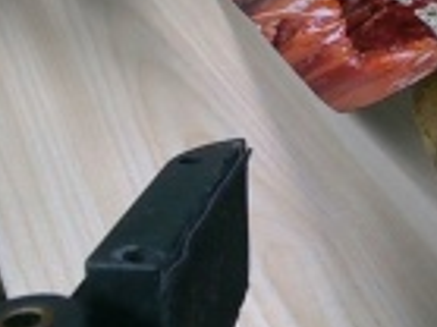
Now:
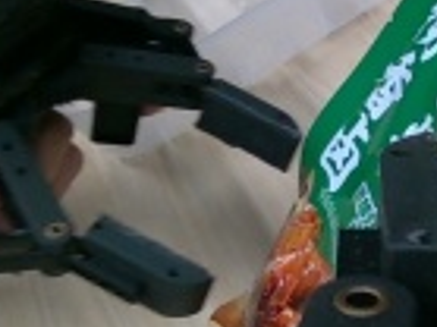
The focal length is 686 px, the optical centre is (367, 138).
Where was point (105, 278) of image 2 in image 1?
moved
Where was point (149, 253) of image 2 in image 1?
moved
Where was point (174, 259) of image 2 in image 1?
moved
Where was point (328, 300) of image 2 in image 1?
on the gripper
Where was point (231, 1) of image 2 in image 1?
out of view
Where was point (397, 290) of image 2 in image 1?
on the gripper
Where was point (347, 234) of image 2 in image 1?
on the gripper
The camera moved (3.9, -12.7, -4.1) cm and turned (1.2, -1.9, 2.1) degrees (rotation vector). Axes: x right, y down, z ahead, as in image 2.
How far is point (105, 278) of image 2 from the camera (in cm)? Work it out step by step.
Same point in image 1: it moved, so can't triangulate
Depth by eye ≈ 20.6 cm
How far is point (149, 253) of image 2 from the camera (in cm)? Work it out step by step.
Same point in image 1: it moved, so can't triangulate
Depth by eye ≈ 20.3 cm
